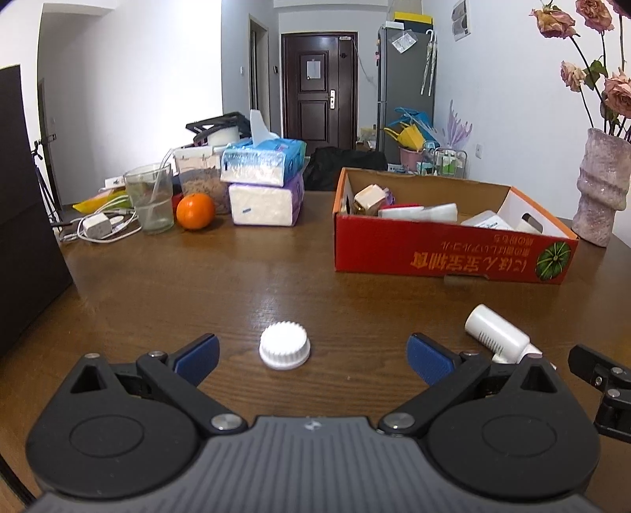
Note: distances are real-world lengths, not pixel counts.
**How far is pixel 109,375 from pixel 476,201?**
57.0 centimetres

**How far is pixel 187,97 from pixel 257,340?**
281.3 centimetres

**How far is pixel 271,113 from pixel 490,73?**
315.1 centimetres

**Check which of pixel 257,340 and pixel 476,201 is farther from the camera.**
Pixel 476,201

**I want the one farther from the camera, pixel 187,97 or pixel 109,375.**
Pixel 187,97

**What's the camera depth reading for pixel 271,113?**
375.0 centimetres

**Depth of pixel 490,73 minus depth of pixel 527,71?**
37.0 centimetres

